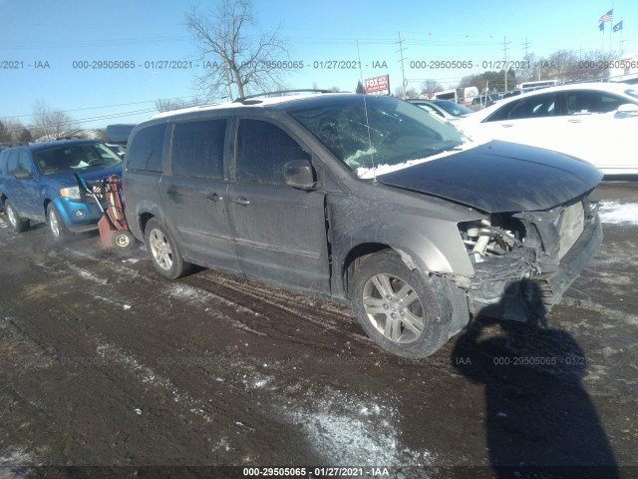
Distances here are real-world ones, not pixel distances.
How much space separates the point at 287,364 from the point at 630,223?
4.82m

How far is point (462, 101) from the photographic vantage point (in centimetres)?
3738

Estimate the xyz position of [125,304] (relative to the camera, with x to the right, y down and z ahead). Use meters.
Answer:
(-2.15, 0.72, 5.00)

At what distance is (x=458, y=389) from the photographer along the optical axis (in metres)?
2.90

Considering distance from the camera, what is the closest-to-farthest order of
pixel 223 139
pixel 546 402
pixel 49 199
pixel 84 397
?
pixel 546 402, pixel 84 397, pixel 223 139, pixel 49 199

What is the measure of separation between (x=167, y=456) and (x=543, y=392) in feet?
7.49

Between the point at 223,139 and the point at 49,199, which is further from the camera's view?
the point at 49,199

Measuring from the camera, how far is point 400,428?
8.63ft

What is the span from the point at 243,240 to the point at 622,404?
10.0ft

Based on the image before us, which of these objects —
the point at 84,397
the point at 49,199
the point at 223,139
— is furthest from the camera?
the point at 49,199

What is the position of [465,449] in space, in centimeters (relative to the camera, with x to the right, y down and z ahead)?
(78, 112, 241)

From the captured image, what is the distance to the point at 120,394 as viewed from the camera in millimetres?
3283

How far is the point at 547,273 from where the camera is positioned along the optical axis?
306cm

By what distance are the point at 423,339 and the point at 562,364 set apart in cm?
93

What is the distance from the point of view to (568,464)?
2.23 m

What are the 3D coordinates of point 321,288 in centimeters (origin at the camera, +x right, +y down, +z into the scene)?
(2, 40, 367)

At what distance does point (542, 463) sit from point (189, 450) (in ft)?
6.29

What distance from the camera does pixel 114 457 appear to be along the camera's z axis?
2.64 m

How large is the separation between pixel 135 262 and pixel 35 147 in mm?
3877

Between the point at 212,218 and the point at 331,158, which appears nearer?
the point at 331,158

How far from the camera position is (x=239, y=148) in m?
4.04

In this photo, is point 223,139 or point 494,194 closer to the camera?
point 494,194

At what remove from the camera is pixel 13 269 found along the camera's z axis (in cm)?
703
